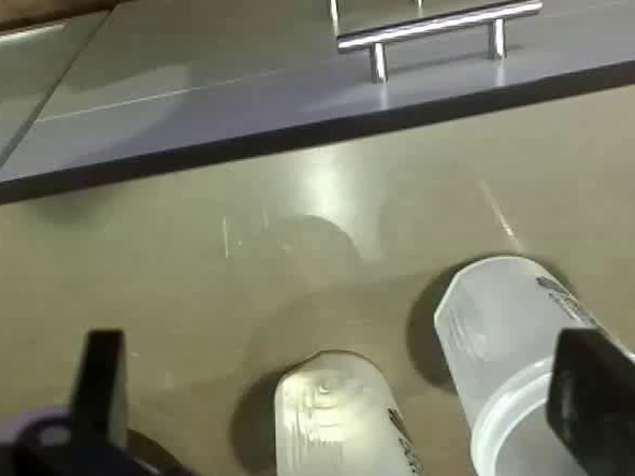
Work out which of the spot at (14,71) and the bigger cup at pixel (348,434) is closer to the camera. I'd say the bigger cup at pixel (348,434).
What depth would a depth sensor at the camera report for the spot at (96,288)? 0.441 m or so.
How far does the shorter cup at pixel (507,347) lie from the point of view of this shot? 0.380 m from the camera.
How far away from the viewer does the spot at (45,451) sit? Close to 0.105 m.
I'd like the distance from the camera to the spot at (540,101). It's roughly 0.430 m from the lens.
I need to know which is nearer the camera, the spot at (153,96) or the spot at (67,61). The spot at (153,96) is closer to the camera.
For this image, determine the depth of the spot at (488,12). 0.521 m from the camera.
